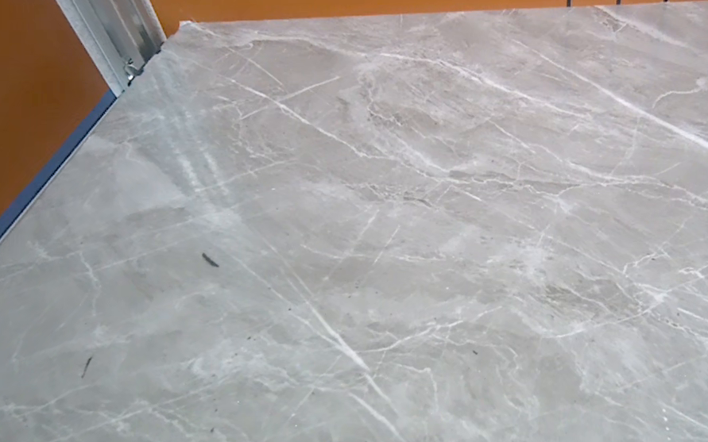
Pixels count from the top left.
Q: Distance of the surface at <284, 417> from the lens? Use a full sentence.
A: The z-distance from the camera to the surface at <284, 417> is 0.196 meters.
Q: What distance separates the surface at <603, 216> from the camera? Use a full sentence.
A: The photo places the surface at <603, 216> at a depth of 0.224 meters.
Q: How far away does the surface at <606, 105> sit from the point where this was shot? Use a full sentence.
A: Looking through the camera, the surface at <606, 105> is about 0.283 meters away.
Q: Depth to the surface at <627, 382>, please. Use a full sentence.
A: The z-distance from the camera to the surface at <627, 382> is 0.166 meters.
Q: Pick the farther one: the surface at <373, 238> or the surface at <568, 8>. Use a full sentence.
A: Ranking the surface at <373, 238> and the surface at <568, 8> by depth, the farther comes out as the surface at <568, 8>.
Q: what is distance between the surface at <373, 238> and the surface at <627, 382>
Use a full sentence.
A: The distance of the surface at <373, 238> from the surface at <627, 382> is about 0.127 meters.
Q: How far does the surface at <353, 193> lie from the point of view of this shot? Use a full sentence.
A: From the look of it, the surface at <353, 193> is 0.277 meters from the camera.
